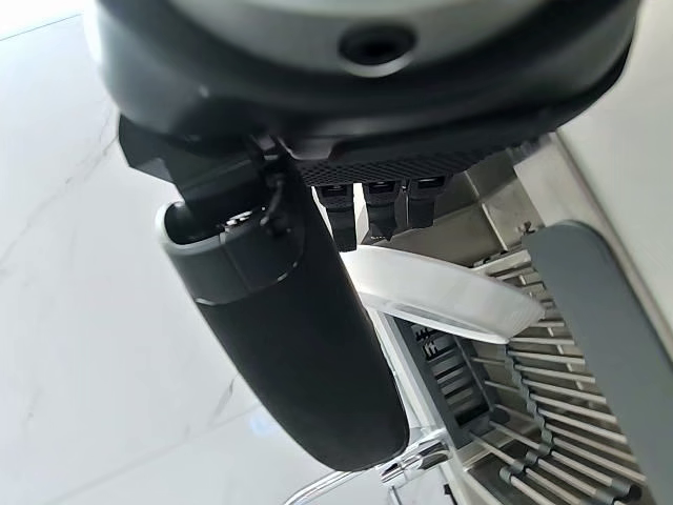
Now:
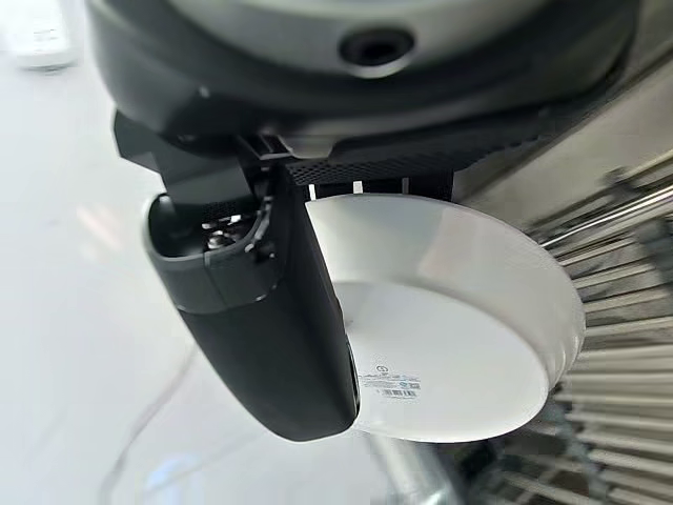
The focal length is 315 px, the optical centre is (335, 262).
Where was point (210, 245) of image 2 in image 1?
moved
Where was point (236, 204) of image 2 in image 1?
on the gripper
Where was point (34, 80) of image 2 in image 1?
hidden
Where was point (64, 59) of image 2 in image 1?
hidden
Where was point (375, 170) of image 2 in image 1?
on the gripper
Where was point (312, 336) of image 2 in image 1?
on the gripper
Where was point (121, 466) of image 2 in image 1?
[233, 392]
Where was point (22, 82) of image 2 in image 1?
hidden
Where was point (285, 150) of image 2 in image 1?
on the gripper
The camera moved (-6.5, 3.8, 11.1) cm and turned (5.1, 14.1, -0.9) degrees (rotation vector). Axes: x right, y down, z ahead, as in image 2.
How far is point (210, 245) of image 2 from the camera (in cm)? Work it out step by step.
In image 1: it moved, so can't triangulate
Estimated depth ≈ 5.3 cm
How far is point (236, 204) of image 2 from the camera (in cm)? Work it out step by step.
In image 1: it moves with the camera, so can't triangulate
Estimated depth ≈ 5.4 cm
